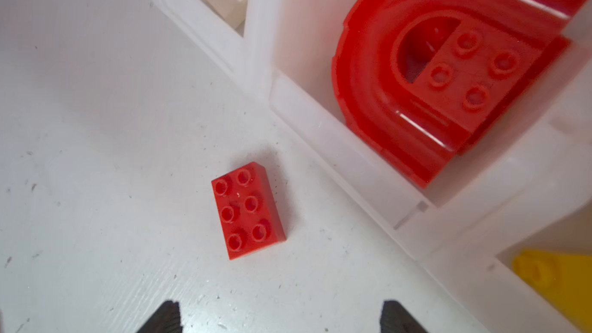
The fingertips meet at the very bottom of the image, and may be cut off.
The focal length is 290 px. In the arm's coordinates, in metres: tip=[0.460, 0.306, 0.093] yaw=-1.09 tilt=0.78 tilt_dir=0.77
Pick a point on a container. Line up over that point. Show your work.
Container: pixel (324, 137)
Spot straight below the gripper: (316, 284)
Offset right in the picture ≈ 0.012 m
Offset up in the picture ≈ 0.071 m
Picture right, in the arm's axes = (cos(yaw), sin(yaw)) = (cos(-1.09), sin(-1.09)) = (0.462, -0.887)
Picture up, in the arm's axes = (-sin(yaw), cos(yaw)) = (0.887, 0.462)
Move = offset right × picture right + offset up × picture up = 0.012 × (0.462, -0.887) + 0.071 × (0.887, 0.462) = (0.069, 0.022) m
New position = tip + move = (0.460, 0.306) + (0.069, 0.022) = (0.529, 0.328) m
Distance to move = √(0.069² + 0.022²) = 0.072 m
Already lined up (within 0.02 m)? 0.072 ≥ 0.02, so no
